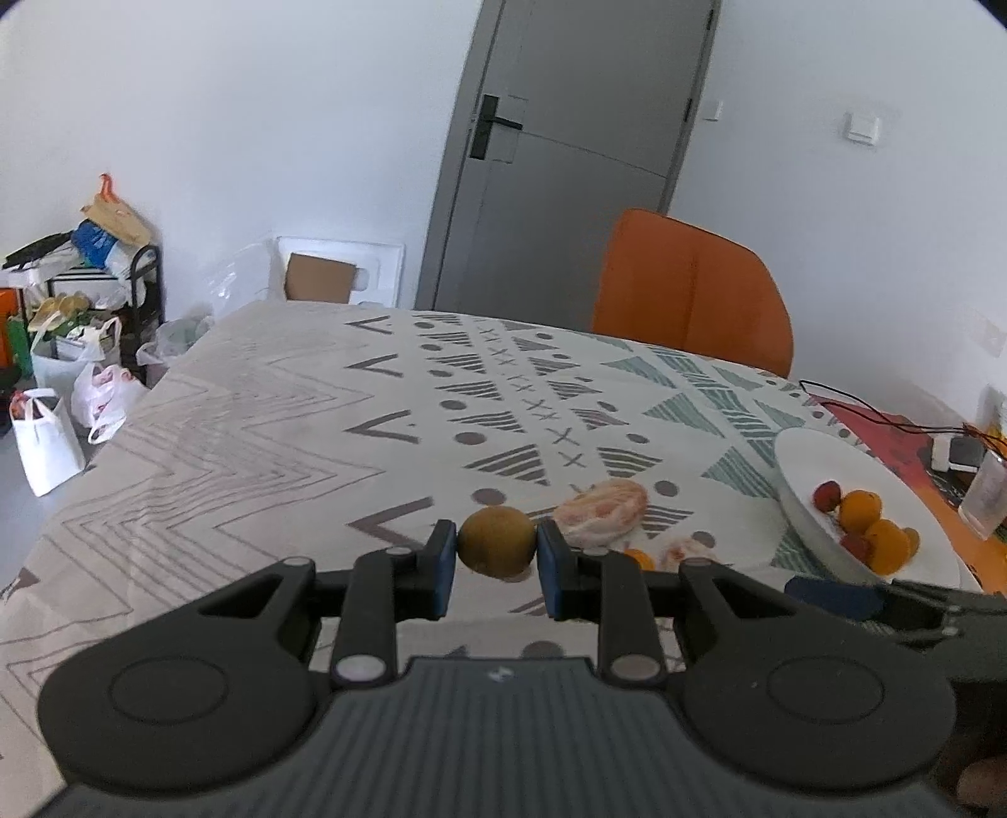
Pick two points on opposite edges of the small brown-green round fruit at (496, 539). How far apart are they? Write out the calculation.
True size ≈ 2.3 cm
Edge pixels: (496, 506), (496, 577)
Size in pixels = 577 - 506 = 71 px
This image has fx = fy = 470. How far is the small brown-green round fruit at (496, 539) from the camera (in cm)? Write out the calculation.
Distance = focal length · true size / size in pixels = 470 · 2.3 / 71 = 15.2 cm
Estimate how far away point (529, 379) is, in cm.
38.0
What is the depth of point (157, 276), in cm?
130.1
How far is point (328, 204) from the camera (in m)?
1.389
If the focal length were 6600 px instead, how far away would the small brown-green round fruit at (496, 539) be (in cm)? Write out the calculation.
Distance = focal length · true size / size in pixels = 6600 · 2.3 / 71 = 213.8 cm
